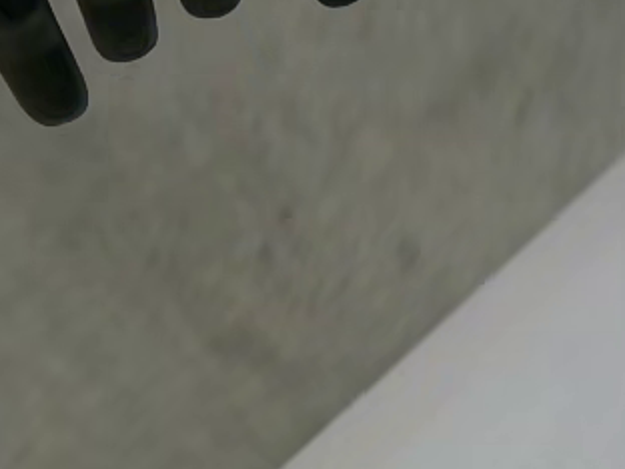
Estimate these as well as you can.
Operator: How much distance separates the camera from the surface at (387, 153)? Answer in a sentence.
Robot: The depth of the surface at (387, 153) is 74.4 cm.
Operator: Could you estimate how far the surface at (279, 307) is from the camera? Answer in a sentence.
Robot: From where the picture was taken, the surface at (279, 307) is about 68.0 cm away.
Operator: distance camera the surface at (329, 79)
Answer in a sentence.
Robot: In this image, the depth of the surface at (329, 79) is roughly 73.4 cm.
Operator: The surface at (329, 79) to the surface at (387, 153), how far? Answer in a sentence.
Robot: Going straight from the surface at (329, 79) to the surface at (387, 153) covers 8.6 cm.
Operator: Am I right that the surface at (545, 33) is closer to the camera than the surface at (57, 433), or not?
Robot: no
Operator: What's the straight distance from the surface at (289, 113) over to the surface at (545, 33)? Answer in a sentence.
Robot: The distance separating the surface at (289, 113) and the surface at (545, 33) is roughly 30.9 cm.
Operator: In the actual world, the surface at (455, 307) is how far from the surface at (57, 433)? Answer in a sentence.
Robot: In the real scene, the surface at (455, 307) and the surface at (57, 433) are separated by 36.7 cm, point to point.
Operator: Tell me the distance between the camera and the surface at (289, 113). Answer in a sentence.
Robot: The z-distance from the camera to the surface at (289, 113) is 71.5 cm.
